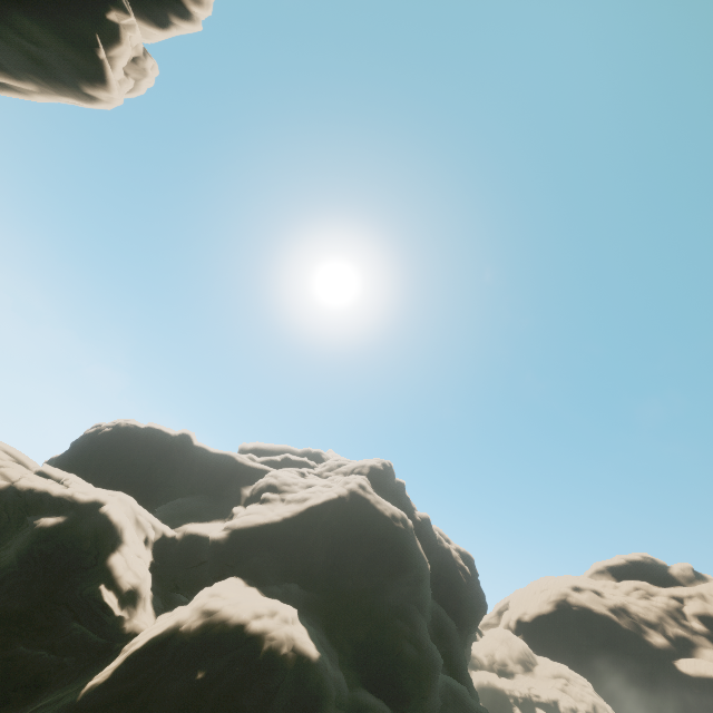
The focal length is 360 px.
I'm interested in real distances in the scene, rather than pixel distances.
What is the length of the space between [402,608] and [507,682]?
181ft

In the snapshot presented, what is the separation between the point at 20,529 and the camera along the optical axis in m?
24.3

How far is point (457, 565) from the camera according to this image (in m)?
58.0

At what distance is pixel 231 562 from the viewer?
98.4 feet

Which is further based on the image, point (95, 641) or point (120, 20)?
point (95, 641)

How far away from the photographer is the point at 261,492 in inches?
1656

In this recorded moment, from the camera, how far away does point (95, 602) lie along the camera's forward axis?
19734mm

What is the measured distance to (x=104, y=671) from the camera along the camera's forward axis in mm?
18562

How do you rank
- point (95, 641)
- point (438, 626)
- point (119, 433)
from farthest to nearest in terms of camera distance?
point (119, 433) > point (438, 626) > point (95, 641)

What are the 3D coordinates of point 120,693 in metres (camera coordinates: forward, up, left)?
(17.97, -16.99, 11.88)

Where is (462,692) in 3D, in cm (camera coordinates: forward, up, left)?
(3575, -3368, -1067)

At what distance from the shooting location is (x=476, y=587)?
2298 inches

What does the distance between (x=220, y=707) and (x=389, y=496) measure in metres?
38.5

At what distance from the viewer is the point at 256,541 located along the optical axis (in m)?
32.4

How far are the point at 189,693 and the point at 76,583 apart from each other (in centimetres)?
902

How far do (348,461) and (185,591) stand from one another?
34.4 meters

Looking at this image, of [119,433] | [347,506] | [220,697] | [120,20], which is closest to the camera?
[220,697]

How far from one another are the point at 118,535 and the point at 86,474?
28946 mm

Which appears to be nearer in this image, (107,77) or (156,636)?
(156,636)

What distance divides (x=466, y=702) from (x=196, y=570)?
1165 inches

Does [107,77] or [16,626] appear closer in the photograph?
[16,626]

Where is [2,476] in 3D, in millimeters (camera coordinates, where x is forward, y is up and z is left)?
(26672, -8960, 26464)

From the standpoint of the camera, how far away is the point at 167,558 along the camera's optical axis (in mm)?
30266
